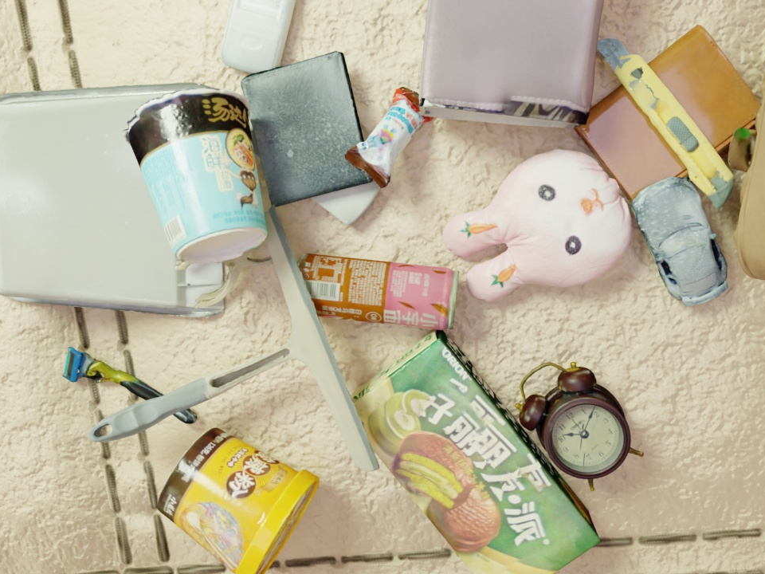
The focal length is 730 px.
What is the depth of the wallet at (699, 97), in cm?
63.2
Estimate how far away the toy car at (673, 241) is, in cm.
63.0
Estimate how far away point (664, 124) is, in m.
0.605
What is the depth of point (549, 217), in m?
0.624
